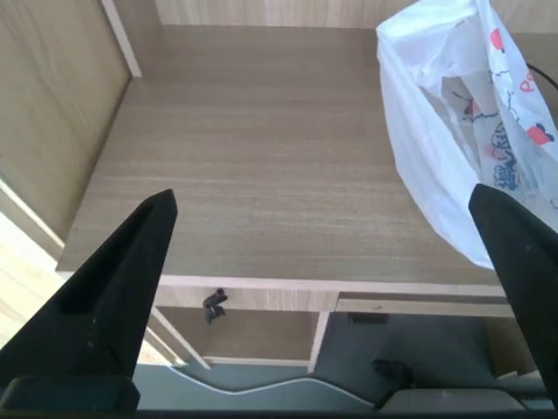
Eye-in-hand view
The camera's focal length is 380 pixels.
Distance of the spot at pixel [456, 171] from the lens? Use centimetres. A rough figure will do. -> About 36 centimetres
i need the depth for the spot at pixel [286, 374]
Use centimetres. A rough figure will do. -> About 99 centimetres
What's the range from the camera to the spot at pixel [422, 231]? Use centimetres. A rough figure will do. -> About 44 centimetres
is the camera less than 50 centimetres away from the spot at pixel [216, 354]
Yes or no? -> No
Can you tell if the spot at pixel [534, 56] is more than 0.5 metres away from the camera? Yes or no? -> Yes
